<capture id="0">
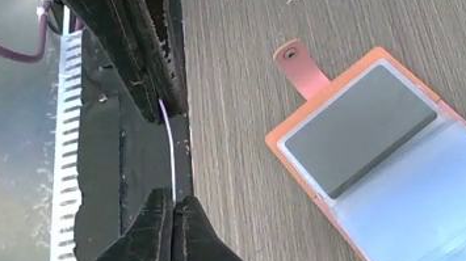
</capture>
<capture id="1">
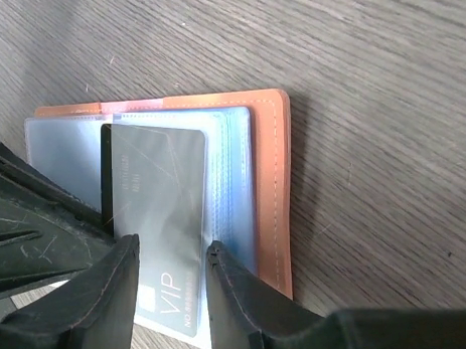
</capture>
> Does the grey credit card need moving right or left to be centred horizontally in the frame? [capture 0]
Left
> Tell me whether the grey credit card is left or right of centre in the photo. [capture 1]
Left
